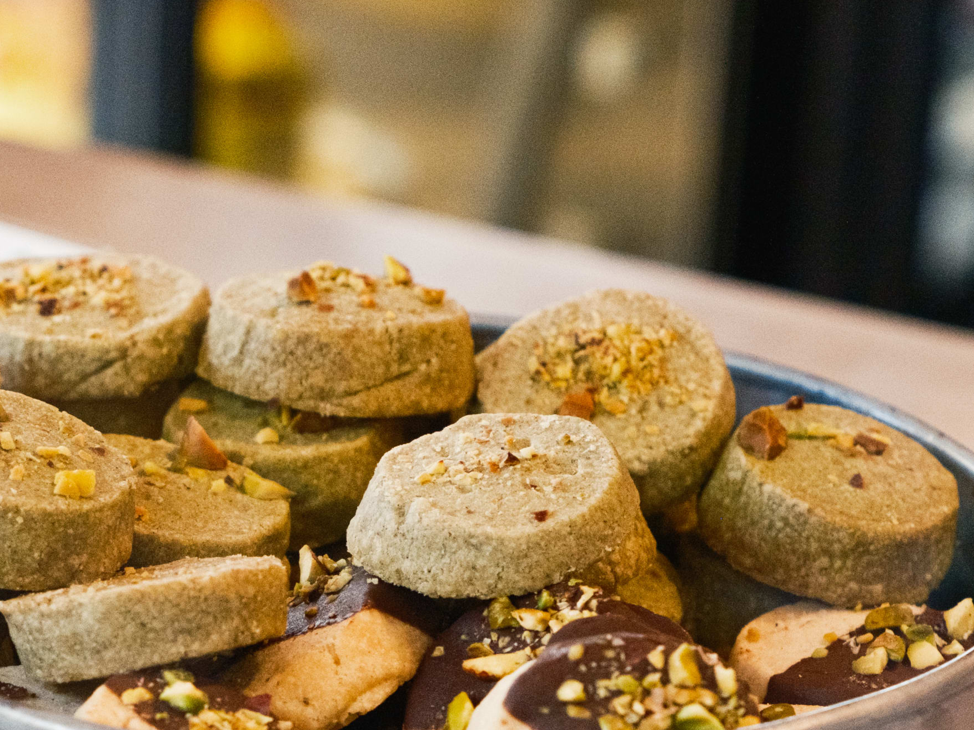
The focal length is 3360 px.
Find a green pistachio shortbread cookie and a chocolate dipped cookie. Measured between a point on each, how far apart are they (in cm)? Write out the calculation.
Green pistachio shortbread cookie: at (502, 511), depth ~ 60.1 cm
Chocolate dipped cookie: at (607, 696), depth ~ 55.7 cm
Gap in the image plane ~ 3.6 cm
Depth gap = 60.1 - 55.7 = 4.4 cm
Straight-line distance = sqrt(gap in the image plane**2 + depth gap**2) = sqrt(3.6**2 + 4.4**2) = 5.7 cm
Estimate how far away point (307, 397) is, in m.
0.656
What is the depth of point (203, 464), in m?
0.655
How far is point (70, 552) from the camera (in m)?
0.596
